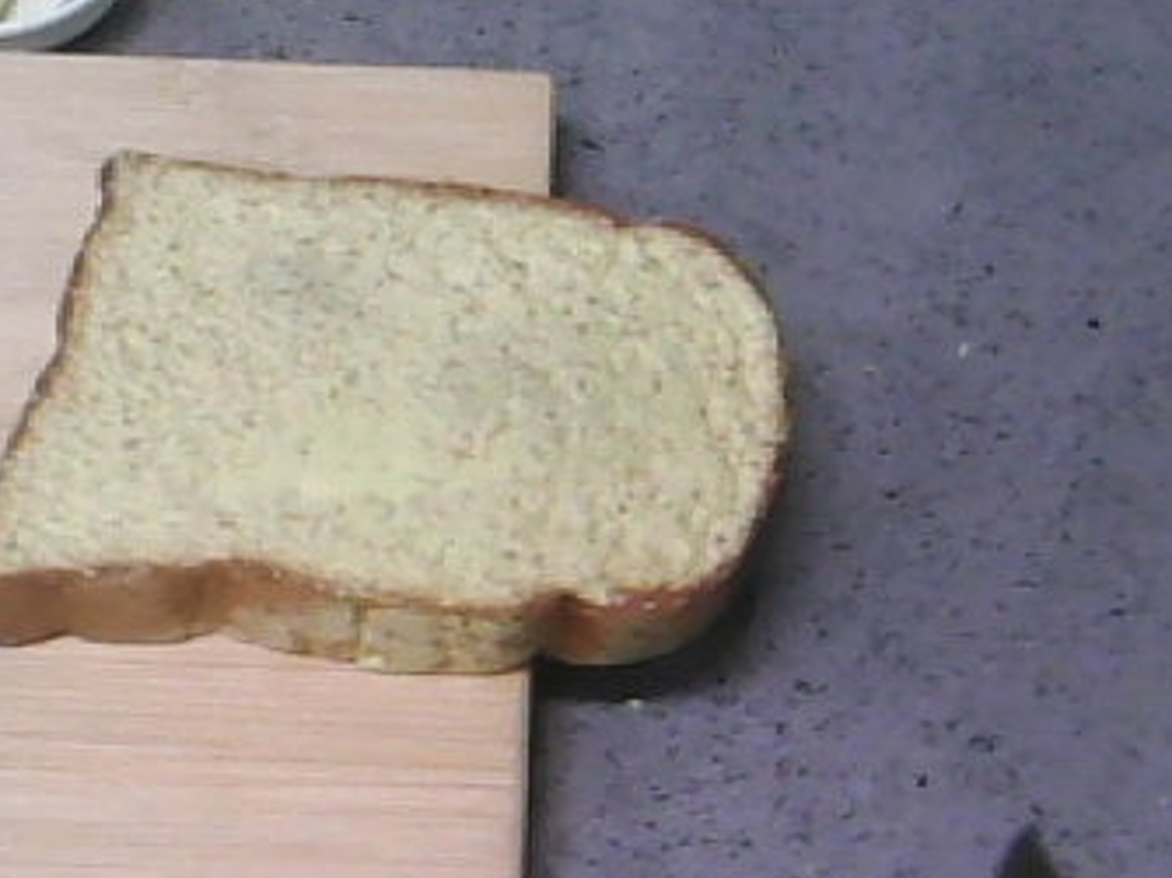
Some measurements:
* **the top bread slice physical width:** 14 cm
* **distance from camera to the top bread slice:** 32 cm
